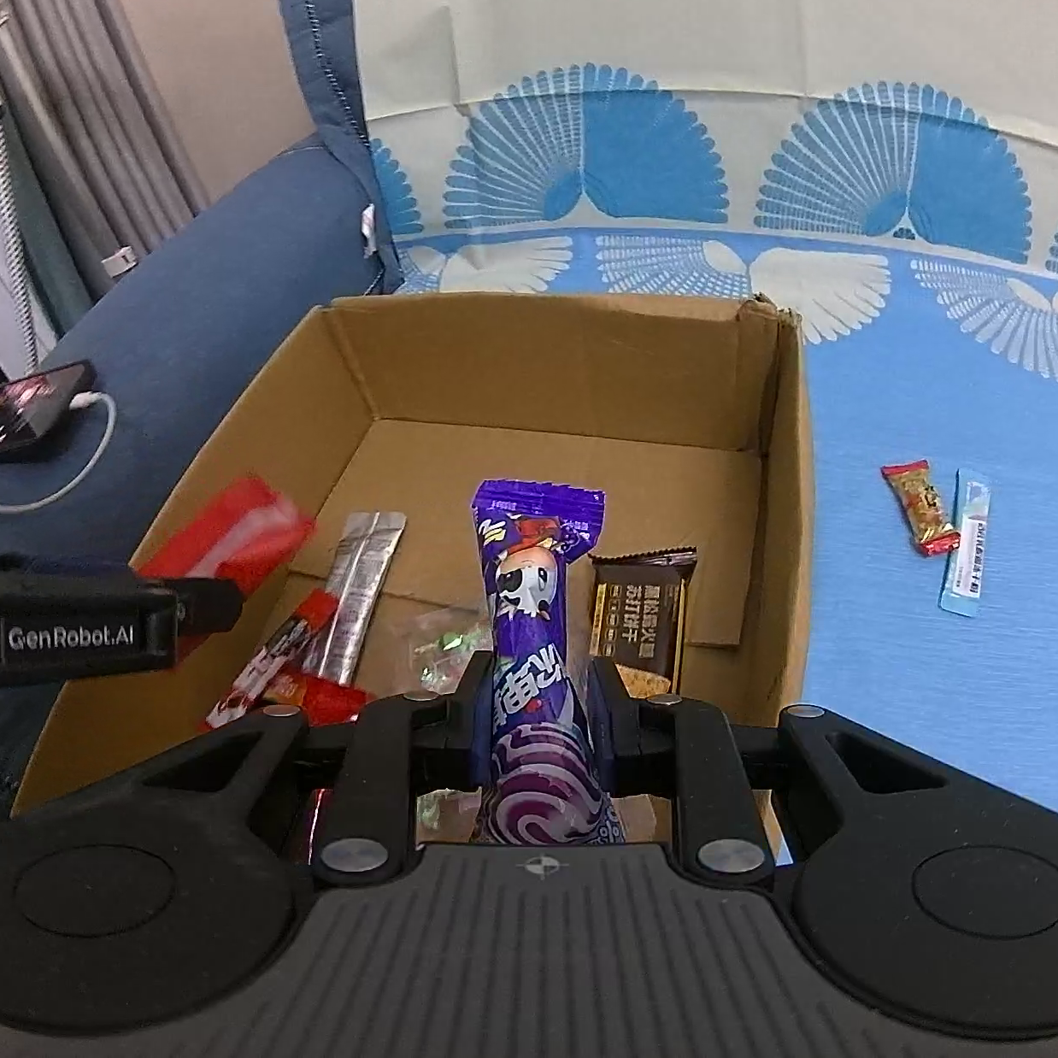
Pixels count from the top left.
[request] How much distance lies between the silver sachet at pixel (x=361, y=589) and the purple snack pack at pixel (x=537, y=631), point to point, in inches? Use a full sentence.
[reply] distance from the silver sachet at pixel (x=361, y=589) to the purple snack pack at pixel (x=537, y=631) is roughly 9.2 in
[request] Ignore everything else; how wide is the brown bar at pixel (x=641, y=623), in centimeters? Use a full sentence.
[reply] The width of the brown bar at pixel (x=641, y=623) is 4.4 cm.
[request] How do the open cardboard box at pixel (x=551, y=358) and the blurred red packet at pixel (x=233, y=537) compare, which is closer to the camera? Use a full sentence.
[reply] In this photo, of the open cardboard box at pixel (x=551, y=358) and the blurred red packet at pixel (x=233, y=537), the one closer to the camera is the blurred red packet.
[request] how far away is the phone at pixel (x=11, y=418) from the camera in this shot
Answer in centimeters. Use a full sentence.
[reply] In this image, the depth of the phone at pixel (x=11, y=418) is roughly 30.7 cm.
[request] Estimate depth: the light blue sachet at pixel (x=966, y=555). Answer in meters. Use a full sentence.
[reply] Along the camera's viewing axis, the light blue sachet at pixel (x=966, y=555) is 0.319 m out.
